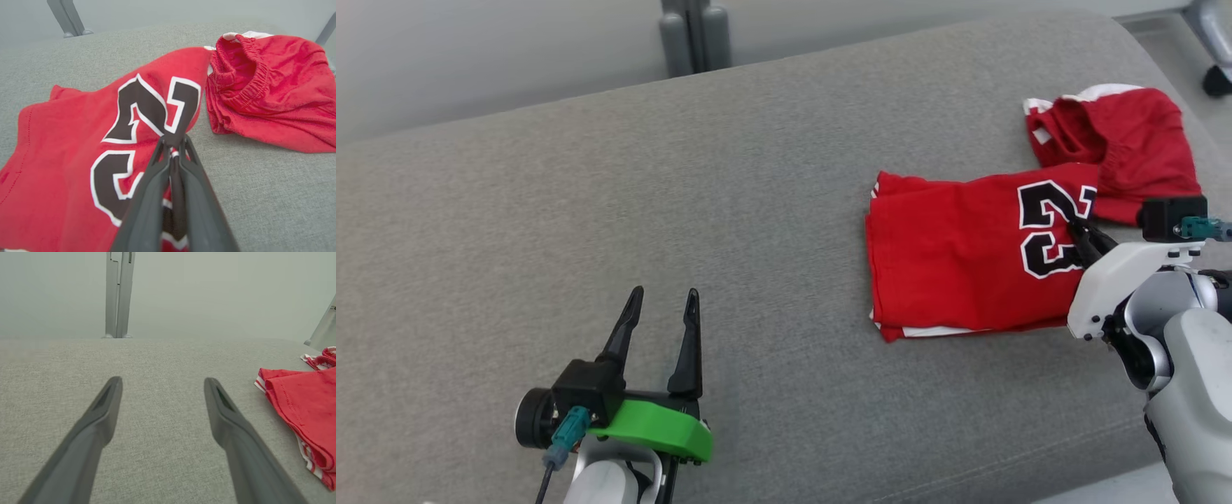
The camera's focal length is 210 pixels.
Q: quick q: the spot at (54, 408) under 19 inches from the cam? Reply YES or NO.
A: YES
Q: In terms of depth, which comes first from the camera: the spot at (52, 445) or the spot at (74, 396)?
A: The spot at (52, 445)
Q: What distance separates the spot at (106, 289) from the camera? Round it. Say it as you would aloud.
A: Twenty-four inches
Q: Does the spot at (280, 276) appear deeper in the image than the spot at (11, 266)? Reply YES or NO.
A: YES
